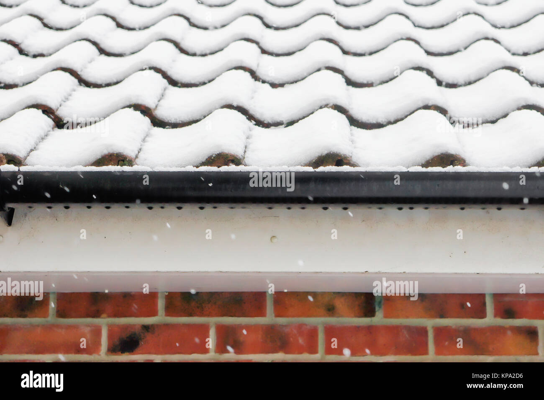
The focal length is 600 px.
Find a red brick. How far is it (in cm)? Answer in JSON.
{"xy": [486, 341], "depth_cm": 125.5}
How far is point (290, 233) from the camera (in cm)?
103.7
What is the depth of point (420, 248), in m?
1.031
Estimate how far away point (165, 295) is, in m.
1.270
